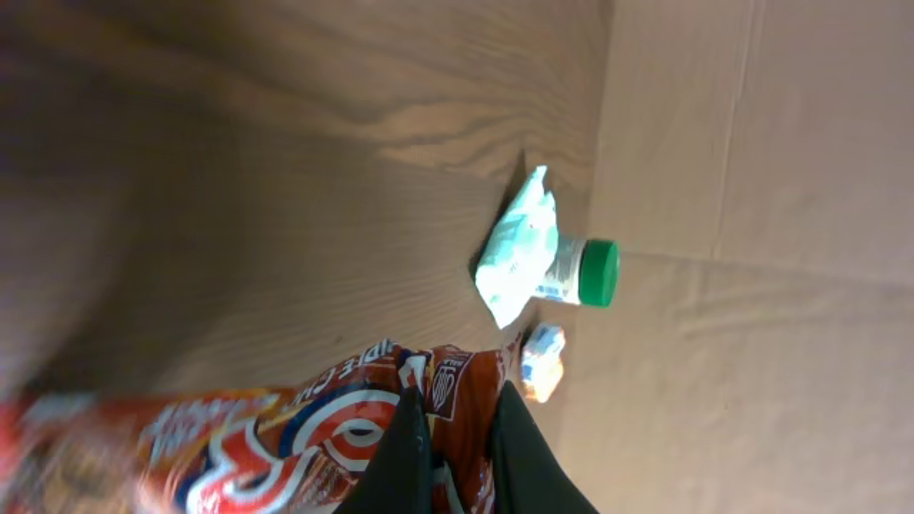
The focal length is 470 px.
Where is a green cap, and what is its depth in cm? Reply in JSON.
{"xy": [597, 279], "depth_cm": 43.1}
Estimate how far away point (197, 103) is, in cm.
16.8
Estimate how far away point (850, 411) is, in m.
0.533
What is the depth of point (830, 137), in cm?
53.4
